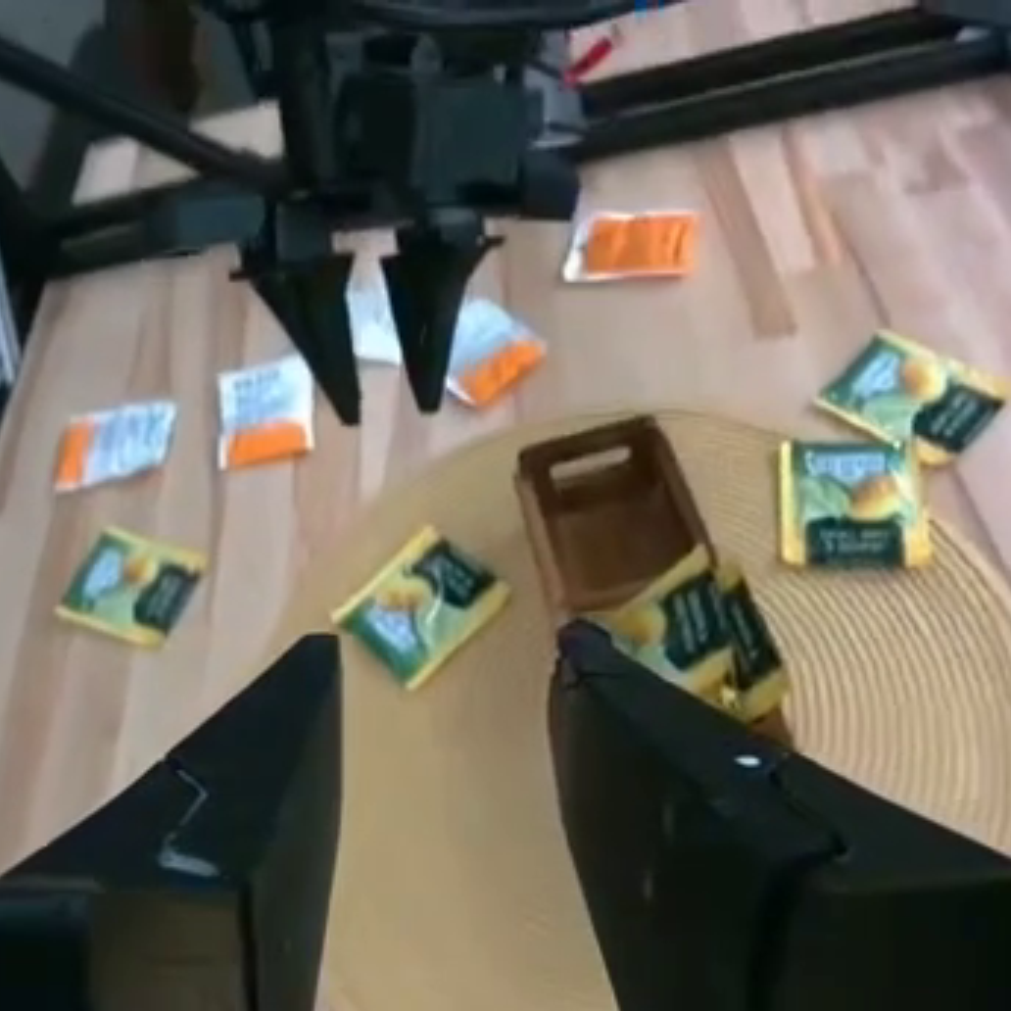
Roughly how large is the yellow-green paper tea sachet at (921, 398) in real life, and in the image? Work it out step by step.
True span ≈ 7.4 cm
Edge pixels: (851, 361), (980, 430)
Span in pixels = √((980 − 851)² + (430 − 361)²) = 146 px
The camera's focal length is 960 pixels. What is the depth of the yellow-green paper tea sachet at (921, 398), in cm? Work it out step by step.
Depth = focal length × true span ÷ span in pixels = 960 × 7.4 ÷ 146 = 48.7 cm
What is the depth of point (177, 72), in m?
2.08
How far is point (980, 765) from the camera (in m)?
0.40
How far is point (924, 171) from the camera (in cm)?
60.3
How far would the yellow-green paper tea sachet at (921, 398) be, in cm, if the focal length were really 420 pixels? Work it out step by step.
Depth = focal length × true span ÷ span in pixels = 420 × 7.4 ÷ 146 = 21.3 cm
